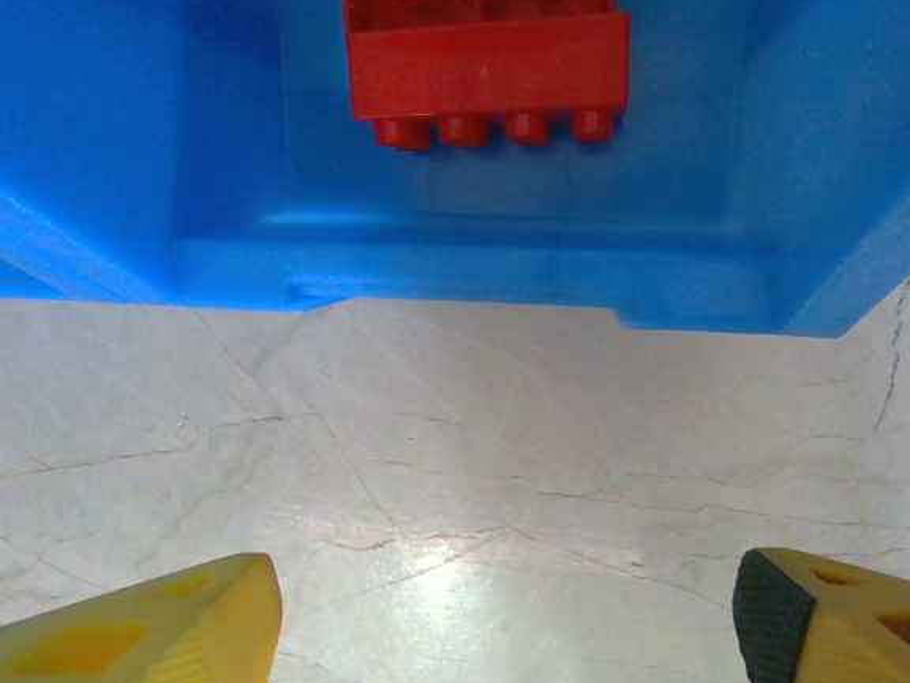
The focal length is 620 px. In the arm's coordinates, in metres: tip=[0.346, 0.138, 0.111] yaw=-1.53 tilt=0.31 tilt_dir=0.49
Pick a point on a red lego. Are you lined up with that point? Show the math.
Red lego: pixel (458, 52)
Going straight down, the gripper lands at: (550, 408)
Offset right in the picture ≈ -0.017 m
Offset up in the picture ≈ 0.092 m
Picture right, in the arm's axes = (cos(yaw), sin(yaw)) = (cos(-1.53), sin(-1.53)) = (0.041, -0.999)
Picture up, in the arm's axes = (-sin(yaw), cos(yaw)) = (0.999, 0.041)
Move = offset right × picture right + offset up × picture up = -0.017 × (0.041, -0.999) + 0.092 × (0.999, 0.041) = (0.091, 0.021) m
Target = tip + move = (0.346, 0.138) + (0.091, 0.021) = (0.437, 0.159) m
Length of the move = √(0.091² + 0.021²) = 0.093 m
Lined up (within 0.02 m)? 0.093 ≥ 0.02, so no
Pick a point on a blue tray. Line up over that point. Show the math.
Blue tray: pixel (815, 128)
Going straight down, the gripper lands at: (550, 408)
Offset right in the picture ≈ 0.050 m
Offset up in the picture ≈ 0.069 m
Picture right, in the arm's axes = (cos(yaw), sin(yaw)) = (cos(-1.53), sin(-1.53)) = (0.041, -0.999)
Picture up, in the arm's axes = (-sin(yaw), cos(yaw)) = (0.999, 0.041)
Move = offset right × picture right + offset up × picture up = 0.050 × (0.041, -0.999) + 0.069 × (0.999, 0.041) = (0.071, -0.047) m
Target = tip + move = (0.346, 0.138) + (0.071, -0.047) = (0.417, 0.091) m
Length of the move = √(0.071² + (-0.047)²) = 0.085 m
Lined up to begin with (within 0.02 m)? 0.085 ≥ 0.02, so no
